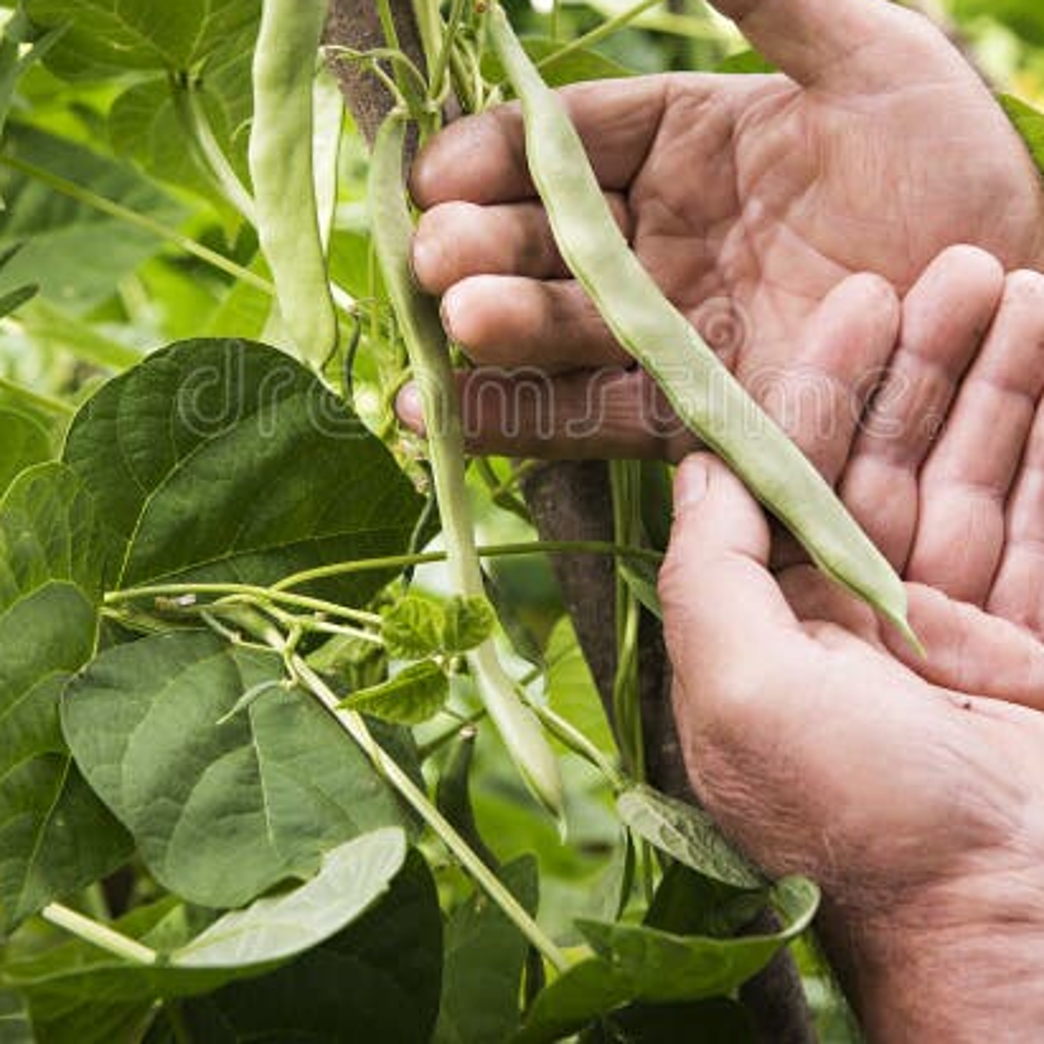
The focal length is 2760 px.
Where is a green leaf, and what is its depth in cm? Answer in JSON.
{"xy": [29, 697], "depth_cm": 64.9}
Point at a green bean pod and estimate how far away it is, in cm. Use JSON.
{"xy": [450, 455], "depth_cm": 70.9}
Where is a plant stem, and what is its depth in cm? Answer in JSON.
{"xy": [425, 811], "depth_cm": 66.9}
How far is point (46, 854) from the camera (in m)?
0.652
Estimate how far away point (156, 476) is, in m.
0.698
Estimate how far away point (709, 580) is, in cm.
70.1
